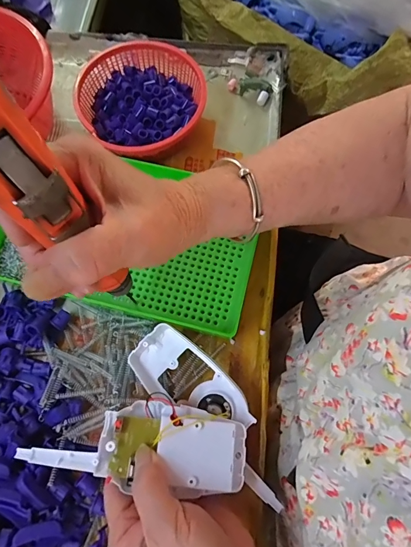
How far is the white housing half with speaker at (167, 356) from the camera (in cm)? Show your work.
Opposite edges: (142, 339), (247, 428)
Physical size: about 11.7 cm
Size in pixels = sqrt((247 - 142)^2 + (428 - 339)^2) = 138 px
Focal length: about 350 px
Distance from the camera = focal length * physical size / size in pixels = 350 * 11.7 / 138 = 29.7 cm
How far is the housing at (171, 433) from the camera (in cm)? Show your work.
Opposite edges: (14, 457), (267, 487)
Physical size: about 19.6 cm
Size in pixels = sqrt((267 - 14)^2 + (487 - 457)^2) = 255 px
Distance from the camera = focal length * physical size / size in pixels = 350 * 19.6 / 255 = 26.9 cm
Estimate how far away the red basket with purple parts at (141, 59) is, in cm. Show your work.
Opposite edges: (73, 98), (206, 98)
Physical size: about 14.5 cm
Size in pixels = 206 - 73 = 133 px
Distance from the camera = focal length * physical size / size in pixels = 350 * 14.5 / 133 = 38.2 cm
